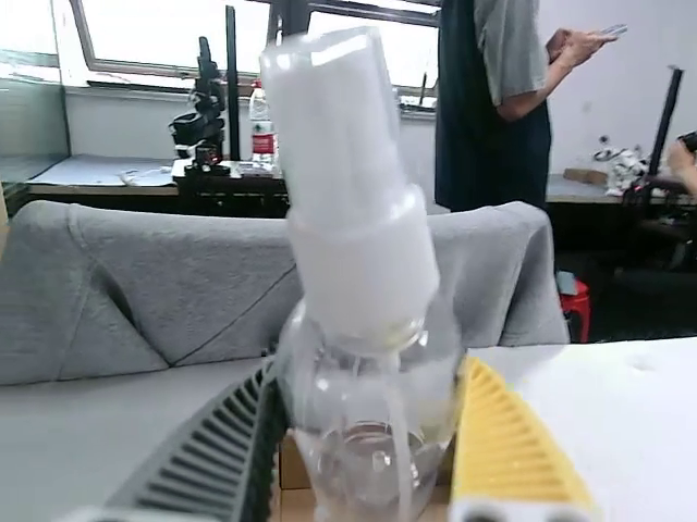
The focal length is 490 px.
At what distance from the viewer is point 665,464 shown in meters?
0.410

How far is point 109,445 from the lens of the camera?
403 mm

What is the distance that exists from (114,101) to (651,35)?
7.308 feet

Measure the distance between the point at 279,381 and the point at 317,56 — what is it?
68 mm

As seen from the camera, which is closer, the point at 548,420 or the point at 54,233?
the point at 54,233

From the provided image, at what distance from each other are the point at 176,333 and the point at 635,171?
1.921 metres

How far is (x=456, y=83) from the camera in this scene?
40.02 inches

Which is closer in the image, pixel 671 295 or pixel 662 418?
pixel 662 418

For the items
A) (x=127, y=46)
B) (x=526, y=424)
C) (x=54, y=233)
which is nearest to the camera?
(x=526, y=424)

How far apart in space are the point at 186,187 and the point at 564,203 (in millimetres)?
1484

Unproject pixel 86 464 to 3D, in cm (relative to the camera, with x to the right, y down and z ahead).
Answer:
(-20.5, 15.7, 38.4)

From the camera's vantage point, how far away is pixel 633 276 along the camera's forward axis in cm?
161.2

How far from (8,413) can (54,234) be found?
0.200 meters

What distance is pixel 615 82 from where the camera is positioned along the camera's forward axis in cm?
220.9

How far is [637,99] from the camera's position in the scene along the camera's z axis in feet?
7.342

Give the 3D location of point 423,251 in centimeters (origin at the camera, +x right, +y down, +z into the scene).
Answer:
(1.4, -0.2, 9.4)

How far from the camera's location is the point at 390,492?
0.106 meters

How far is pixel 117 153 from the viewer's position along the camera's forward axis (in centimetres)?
184.0

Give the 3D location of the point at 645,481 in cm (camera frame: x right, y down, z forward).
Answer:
(23.6, 17.4, 39.2)

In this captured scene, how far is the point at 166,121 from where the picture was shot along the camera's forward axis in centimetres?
184.6

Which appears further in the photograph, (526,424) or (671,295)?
(671,295)

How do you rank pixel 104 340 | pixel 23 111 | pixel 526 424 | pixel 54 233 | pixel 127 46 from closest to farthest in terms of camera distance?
pixel 526 424
pixel 54 233
pixel 104 340
pixel 23 111
pixel 127 46

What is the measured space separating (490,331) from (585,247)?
1705 millimetres
